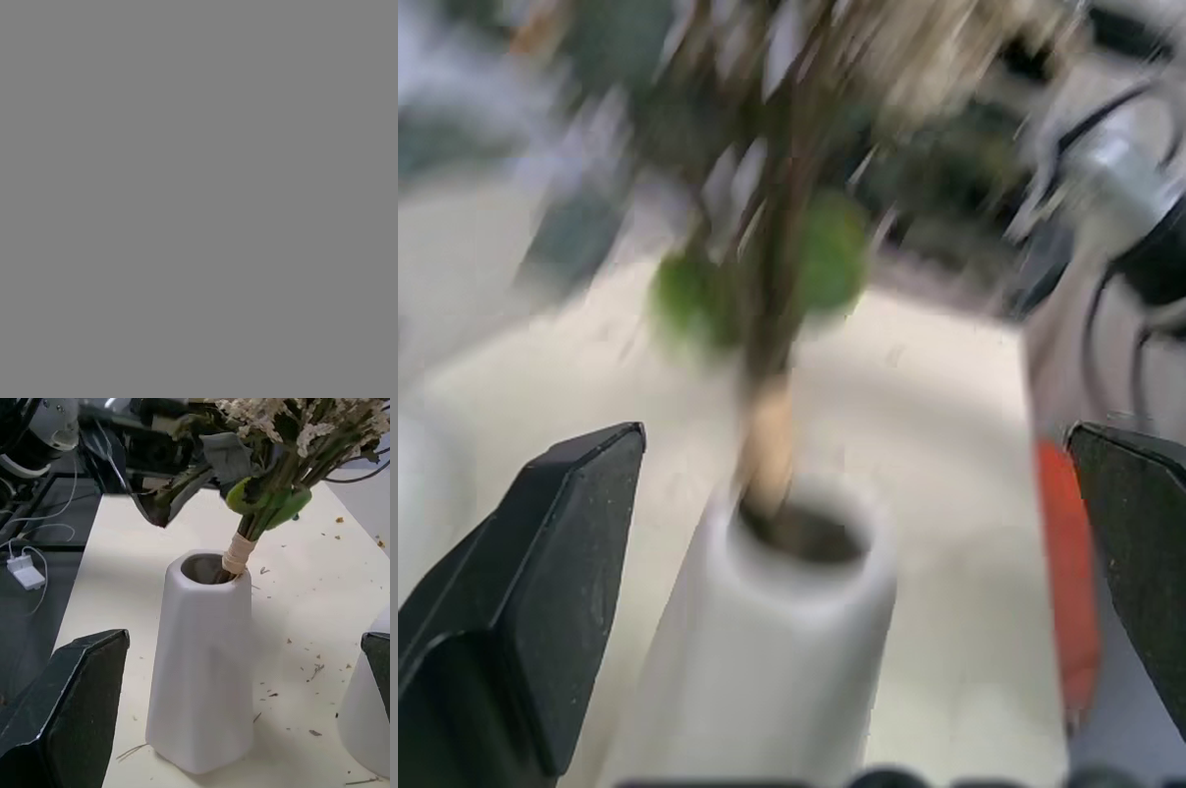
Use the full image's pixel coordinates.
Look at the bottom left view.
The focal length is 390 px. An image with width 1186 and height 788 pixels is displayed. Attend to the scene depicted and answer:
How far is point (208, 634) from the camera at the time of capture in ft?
0.664

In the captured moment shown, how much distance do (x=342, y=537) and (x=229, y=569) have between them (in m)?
0.384

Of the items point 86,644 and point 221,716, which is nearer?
point 86,644

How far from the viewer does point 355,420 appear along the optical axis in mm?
132

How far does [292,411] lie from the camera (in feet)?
0.460

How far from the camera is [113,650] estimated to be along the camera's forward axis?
0.092 metres

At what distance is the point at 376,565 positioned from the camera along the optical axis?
479mm

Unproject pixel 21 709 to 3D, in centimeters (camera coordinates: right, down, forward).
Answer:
(-2.8, 1.9, 6.3)

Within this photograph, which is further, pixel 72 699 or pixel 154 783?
pixel 154 783

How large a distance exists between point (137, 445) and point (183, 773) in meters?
0.208

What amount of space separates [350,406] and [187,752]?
0.665ft

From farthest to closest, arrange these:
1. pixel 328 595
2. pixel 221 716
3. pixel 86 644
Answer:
1. pixel 328 595
2. pixel 221 716
3. pixel 86 644

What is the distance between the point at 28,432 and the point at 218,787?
316mm

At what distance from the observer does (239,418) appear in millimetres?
148

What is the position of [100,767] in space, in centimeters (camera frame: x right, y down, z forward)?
(-1.9, 3.5, 7.7)

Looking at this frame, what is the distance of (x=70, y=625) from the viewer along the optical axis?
14.99 inches

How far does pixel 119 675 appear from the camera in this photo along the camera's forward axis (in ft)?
0.317
